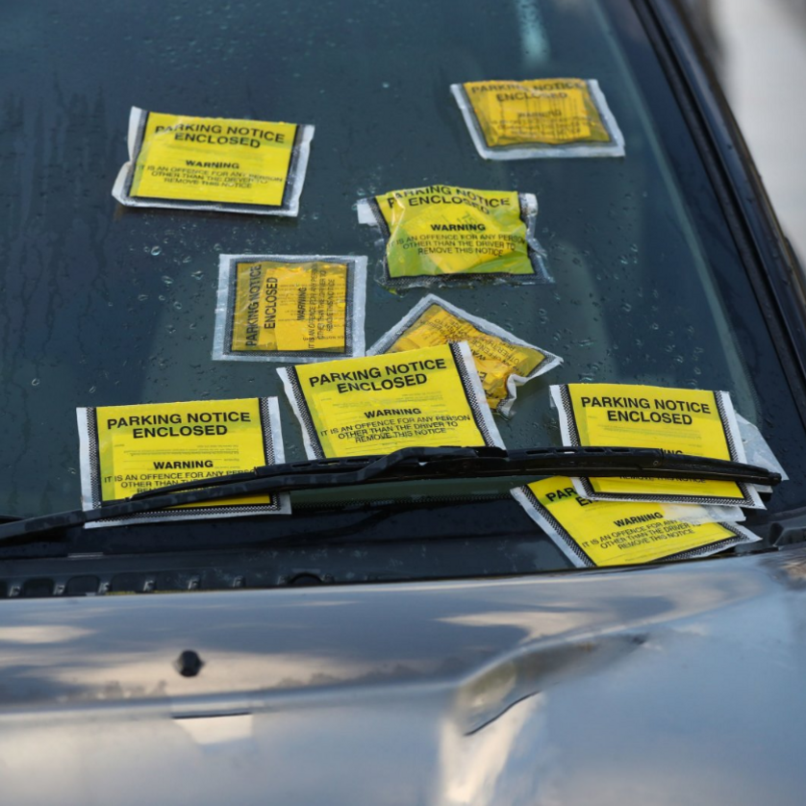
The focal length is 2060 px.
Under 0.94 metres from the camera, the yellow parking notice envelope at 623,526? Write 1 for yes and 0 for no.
0
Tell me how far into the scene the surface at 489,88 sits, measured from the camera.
1.69 metres
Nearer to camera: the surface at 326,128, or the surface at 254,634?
the surface at 254,634
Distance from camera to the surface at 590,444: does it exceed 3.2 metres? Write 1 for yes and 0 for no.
0
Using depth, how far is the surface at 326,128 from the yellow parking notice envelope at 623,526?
0.44 metres
